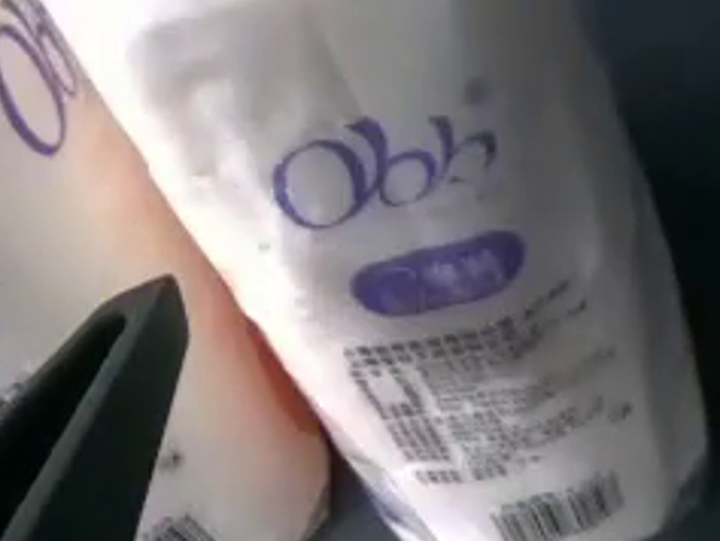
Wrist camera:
The image puts the spot at pixel column 551, row 232 at a depth of 0.144 meters.
Comparing the spot at pixel column 511, row 141 with the spot at pixel column 666, row 150, the nearer to the camera is the spot at pixel column 511, row 141.
The spot at pixel column 198, row 503 and the spot at pixel column 551, row 232 sit about 0.100 meters from each other.
Going straight from the spot at pixel column 666, row 150 to the spot at pixel column 511, row 141 covers 0.157 meters.
